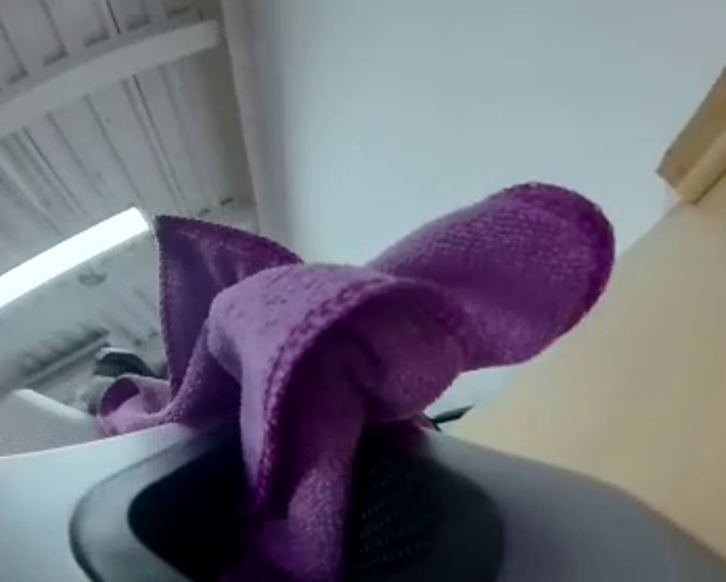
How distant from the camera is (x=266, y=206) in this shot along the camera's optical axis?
7.802 ft

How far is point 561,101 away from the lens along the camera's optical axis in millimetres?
596

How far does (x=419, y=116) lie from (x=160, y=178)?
77.33 inches

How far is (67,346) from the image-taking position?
253.7 centimetres

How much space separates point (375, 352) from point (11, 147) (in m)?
2.287

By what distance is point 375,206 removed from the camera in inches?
55.12

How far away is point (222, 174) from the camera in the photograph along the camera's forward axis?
2.317m

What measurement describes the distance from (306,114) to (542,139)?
3.531 feet

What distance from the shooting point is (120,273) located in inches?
84.53

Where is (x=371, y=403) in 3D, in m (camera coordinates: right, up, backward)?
(0.003, -0.031, -0.088)

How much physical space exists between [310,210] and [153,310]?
249.3 cm

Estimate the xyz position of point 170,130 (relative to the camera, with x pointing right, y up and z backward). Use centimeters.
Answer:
(-125.2, 106.7, -169.5)

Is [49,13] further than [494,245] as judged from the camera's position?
Yes

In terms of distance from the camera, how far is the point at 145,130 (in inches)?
61.75

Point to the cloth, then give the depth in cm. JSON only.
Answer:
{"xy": [367, 338], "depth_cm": 8.1}

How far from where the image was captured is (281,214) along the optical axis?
236.1cm

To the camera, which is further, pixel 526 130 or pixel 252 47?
pixel 252 47

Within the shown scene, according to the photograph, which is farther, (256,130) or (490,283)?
(256,130)
